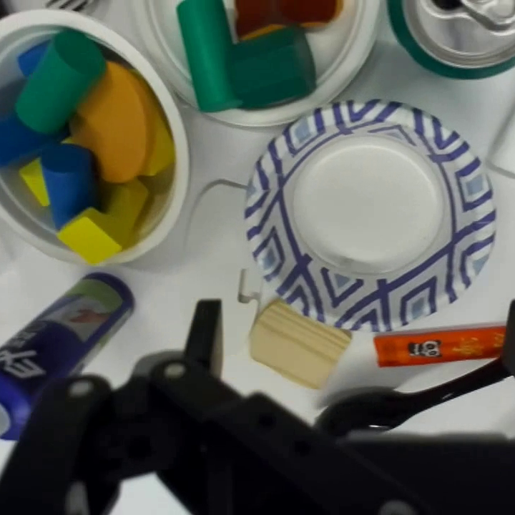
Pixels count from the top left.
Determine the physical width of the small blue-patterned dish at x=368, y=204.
14.3 centimeters or so.

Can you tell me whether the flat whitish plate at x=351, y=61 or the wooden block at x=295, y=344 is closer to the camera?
Going with the flat whitish plate.

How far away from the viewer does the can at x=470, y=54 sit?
Estimated at 19.4 centimeters.

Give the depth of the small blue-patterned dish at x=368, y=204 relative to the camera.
34.5 centimeters.

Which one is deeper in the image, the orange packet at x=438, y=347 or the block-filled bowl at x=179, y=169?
Farther: the orange packet

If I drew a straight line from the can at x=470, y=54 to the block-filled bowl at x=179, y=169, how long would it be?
It comes to 17.0 centimeters.

